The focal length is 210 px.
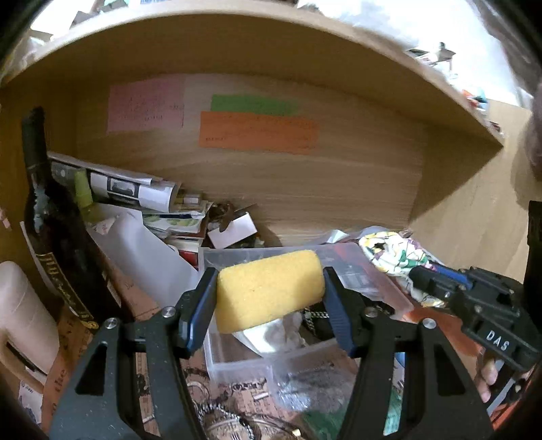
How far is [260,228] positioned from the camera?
1.357 ft

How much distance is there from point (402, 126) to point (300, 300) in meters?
0.456

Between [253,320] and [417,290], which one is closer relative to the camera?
[253,320]

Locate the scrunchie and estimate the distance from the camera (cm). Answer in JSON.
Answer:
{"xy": [396, 254], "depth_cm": 14.6}

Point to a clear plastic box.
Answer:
(237,364)

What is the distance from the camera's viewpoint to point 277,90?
299 mm

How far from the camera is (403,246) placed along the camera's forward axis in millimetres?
151

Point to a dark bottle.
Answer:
(51, 220)

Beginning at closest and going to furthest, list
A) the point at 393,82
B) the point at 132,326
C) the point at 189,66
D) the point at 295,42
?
the point at 132,326, the point at 295,42, the point at 393,82, the point at 189,66

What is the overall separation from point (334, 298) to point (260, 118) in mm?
308

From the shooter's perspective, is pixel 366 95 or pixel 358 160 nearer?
pixel 366 95

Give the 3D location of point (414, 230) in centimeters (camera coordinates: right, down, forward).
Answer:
(38.6, 3.1, 46.6)

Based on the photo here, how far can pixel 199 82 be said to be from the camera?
267 mm

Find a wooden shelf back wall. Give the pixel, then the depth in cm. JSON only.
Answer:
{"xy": [305, 190], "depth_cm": 39.6}

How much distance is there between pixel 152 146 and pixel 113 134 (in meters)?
0.086

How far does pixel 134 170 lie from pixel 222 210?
18.1 cm

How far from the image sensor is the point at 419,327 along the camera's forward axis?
0.060 metres

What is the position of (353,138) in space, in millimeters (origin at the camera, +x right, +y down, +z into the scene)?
(160, -157, 363)

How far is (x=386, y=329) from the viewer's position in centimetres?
6.2

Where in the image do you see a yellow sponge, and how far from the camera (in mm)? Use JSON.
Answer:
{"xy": [269, 289], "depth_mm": 102}

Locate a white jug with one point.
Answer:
(20, 315)

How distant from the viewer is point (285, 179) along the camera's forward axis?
378mm

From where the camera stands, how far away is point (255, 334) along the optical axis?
0.645ft
